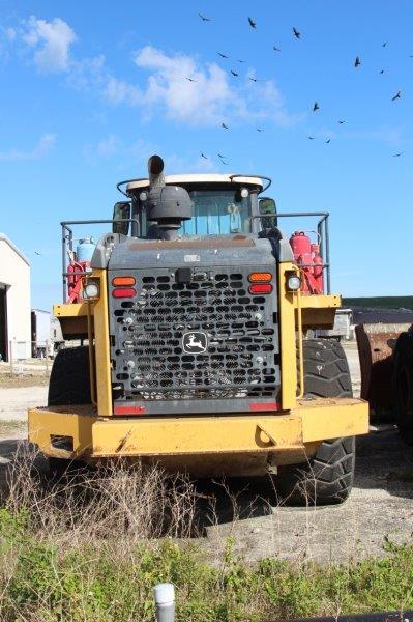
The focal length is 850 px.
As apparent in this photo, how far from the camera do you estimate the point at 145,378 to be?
5742 mm

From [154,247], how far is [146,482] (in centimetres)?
166

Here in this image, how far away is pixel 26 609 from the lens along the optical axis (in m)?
4.09

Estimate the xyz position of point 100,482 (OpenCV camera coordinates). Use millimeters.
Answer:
(-726, 1178, 5840)

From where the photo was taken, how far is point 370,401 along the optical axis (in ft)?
30.9

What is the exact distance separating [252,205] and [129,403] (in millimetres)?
2769

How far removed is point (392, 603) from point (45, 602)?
66.4 inches

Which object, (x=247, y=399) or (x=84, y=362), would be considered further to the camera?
(x=84, y=362)

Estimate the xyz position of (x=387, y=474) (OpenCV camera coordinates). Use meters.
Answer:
(1.75, 1.57, 8.20)

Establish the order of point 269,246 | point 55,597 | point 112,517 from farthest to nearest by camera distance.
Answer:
point 269,246, point 112,517, point 55,597

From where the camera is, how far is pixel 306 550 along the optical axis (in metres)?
5.18

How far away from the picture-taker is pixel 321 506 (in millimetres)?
6711

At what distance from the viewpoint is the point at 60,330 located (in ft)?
24.6

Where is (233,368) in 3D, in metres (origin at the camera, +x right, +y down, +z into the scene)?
(0.18, 0.39, 5.71)

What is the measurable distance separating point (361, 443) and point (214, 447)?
522 centimetres

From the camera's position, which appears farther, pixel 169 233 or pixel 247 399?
pixel 169 233

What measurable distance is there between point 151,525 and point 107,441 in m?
0.67

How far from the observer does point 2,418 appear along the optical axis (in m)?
14.5

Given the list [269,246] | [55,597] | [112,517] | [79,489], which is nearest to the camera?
[55,597]

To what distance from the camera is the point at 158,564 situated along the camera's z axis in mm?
4555

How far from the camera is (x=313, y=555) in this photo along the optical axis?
212 inches

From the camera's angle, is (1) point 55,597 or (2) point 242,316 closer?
(1) point 55,597

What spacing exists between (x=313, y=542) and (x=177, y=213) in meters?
2.70
